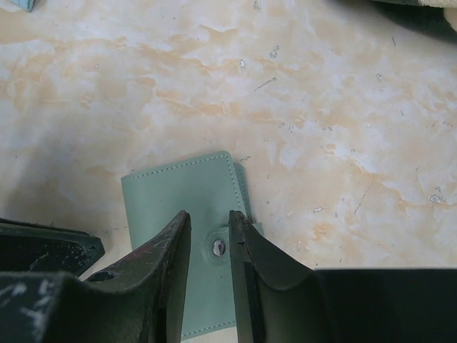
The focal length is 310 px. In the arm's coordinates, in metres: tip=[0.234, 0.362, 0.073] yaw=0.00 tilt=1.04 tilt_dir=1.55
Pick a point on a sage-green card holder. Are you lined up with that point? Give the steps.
Sage-green card holder: at (198, 186)
Going straight down, the gripper lands at: (209, 218)
Offset right in the picture ≈ -0.006 m
Offset up in the picture ≈ 0.019 m
Picture right, in the arm's axes = (cos(yaw), sin(yaw)) = (cos(0.00), sin(0.00)) = (1.000, 0.000)
Picture up, in the arm's axes = (-sin(yaw), cos(yaw)) = (0.000, 1.000)
Move = offset right × picture right + offset up × picture up = -0.006 × (1.000, 0.000) + 0.019 × (0.000, 1.000) = (-0.006, 0.019) m
New position = tip + move = (0.234, 0.362) + (-0.006, 0.019) = (0.228, 0.381) m
Length of the move = √((-0.006)² + 0.019²) = 0.01992 m
Lined up (within 0.02 m)? 0.01992 < 0.02, so yes
